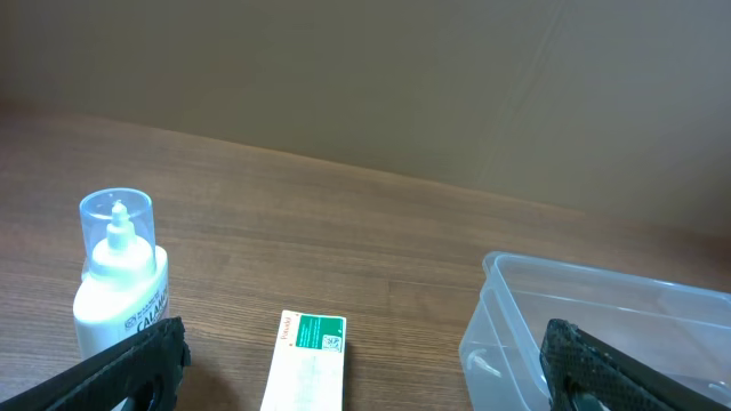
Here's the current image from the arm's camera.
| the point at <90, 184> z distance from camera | 408 mm |
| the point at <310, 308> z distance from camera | 330 mm |
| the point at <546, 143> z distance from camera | 597 mm |
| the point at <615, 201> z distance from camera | 662 mm |
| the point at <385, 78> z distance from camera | 534 mm |
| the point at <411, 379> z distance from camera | 291 mm |
